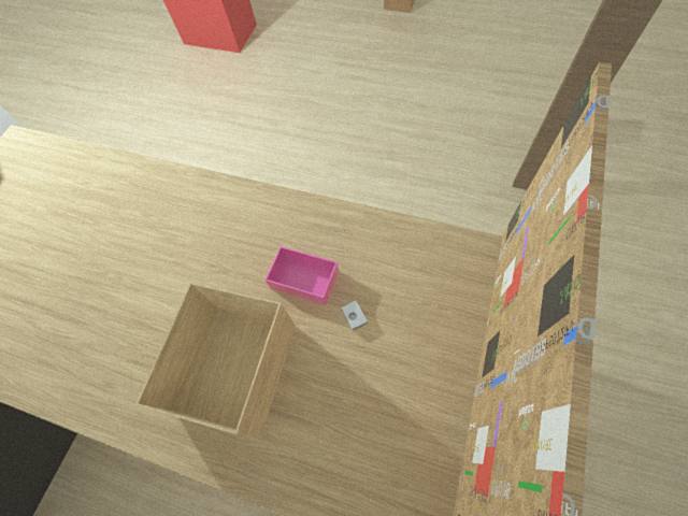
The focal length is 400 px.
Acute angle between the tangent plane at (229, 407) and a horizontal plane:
0°
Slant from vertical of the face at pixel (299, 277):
90°
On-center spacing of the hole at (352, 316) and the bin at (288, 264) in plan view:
7.5 inches
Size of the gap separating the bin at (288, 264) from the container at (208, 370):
3.3 inches
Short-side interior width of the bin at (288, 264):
4.2 inches
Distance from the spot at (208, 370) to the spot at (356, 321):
16.9 inches
